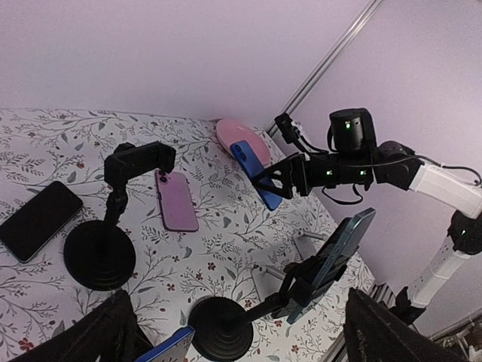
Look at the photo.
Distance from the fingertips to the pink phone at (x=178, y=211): 401 mm.
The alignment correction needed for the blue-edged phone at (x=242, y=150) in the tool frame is 5 mm to the right and 76 mm down.
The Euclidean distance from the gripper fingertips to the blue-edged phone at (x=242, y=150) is 406 mm.
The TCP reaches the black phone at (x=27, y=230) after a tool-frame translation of 302 mm to the left, 100 mm down and 154 mm forward.
